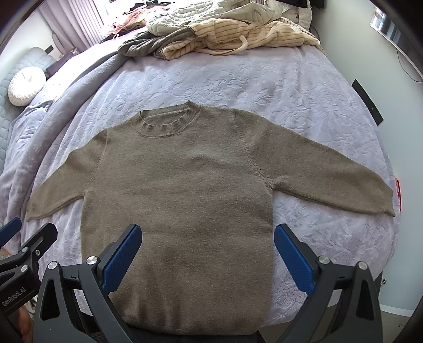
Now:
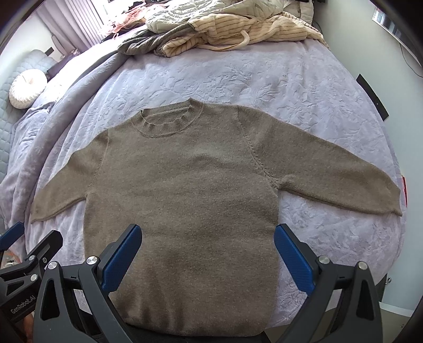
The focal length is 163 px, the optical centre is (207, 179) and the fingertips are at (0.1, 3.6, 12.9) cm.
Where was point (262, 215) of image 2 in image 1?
[258, 214]
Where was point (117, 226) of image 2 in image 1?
[115, 224]
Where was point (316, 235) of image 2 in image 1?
[310, 234]
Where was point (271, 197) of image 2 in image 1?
[266, 196]
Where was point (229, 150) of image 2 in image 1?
[225, 152]
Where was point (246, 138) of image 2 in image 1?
[242, 140]
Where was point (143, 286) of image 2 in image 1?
[140, 283]
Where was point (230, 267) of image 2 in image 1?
[226, 264]
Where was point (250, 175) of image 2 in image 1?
[245, 175]
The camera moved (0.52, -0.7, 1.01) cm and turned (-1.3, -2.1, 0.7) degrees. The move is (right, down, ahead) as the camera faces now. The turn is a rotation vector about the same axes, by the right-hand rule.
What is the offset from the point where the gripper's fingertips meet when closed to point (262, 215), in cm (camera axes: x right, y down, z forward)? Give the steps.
Same point in image 1: (258, 214)
Lens distortion: small
Corrected for the turn = (258, 214) rotated by (1.3, 2.1, -0.7) degrees = (265, 210)
Shift in y = 210 - 215 = -5 px, too small to triangulate
Depth ≈ 24.6 cm
Right of the camera ≈ 8.9 cm
Down from the camera ≈ 5.8 cm
Offset = (right, down, depth) - fingertips = (8.9, 5.8, 24.6) - (0.1, 3.6, 12.9) = (8.8, 2.2, 11.7) cm
If I closed now, would that point be between the fingertips? no
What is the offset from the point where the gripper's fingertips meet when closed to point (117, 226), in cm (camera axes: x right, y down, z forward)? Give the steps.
Same point in image 1: (115, 224)
Lens distortion: too large to triangulate
Depth ≈ 27.9 cm
Right of the camera ≈ -17.9 cm
Down from the camera ≈ 9.2 cm
Offset = (right, down, depth) - fingertips = (-17.9, 9.2, 27.9) - (0.1, 3.6, 12.9) = (-18.0, 5.6, 15.0) cm
If I closed now, would that point be between the fingertips? no
